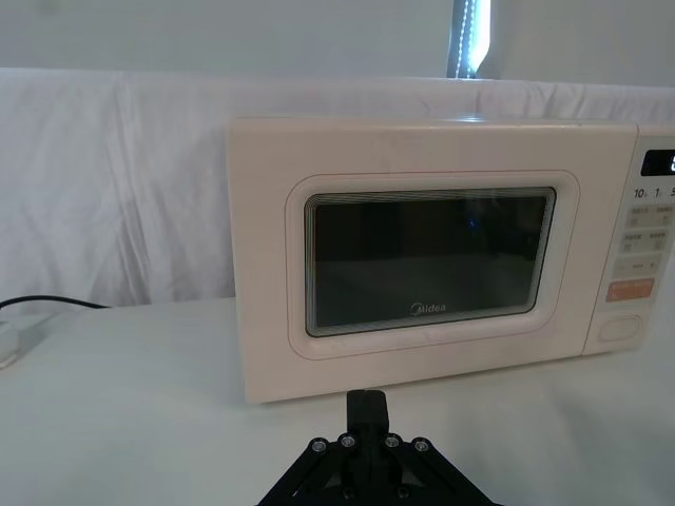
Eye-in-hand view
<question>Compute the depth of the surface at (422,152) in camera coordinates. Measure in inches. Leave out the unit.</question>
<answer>12.4</answer>
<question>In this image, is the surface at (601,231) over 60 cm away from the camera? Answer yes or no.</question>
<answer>No.</answer>
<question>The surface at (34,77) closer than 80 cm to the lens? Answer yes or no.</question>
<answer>Yes.</answer>
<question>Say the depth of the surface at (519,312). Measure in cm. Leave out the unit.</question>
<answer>40.7</answer>
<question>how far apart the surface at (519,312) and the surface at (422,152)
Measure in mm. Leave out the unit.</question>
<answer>198</answer>
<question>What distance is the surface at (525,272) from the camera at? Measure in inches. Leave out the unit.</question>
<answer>15.4</answer>
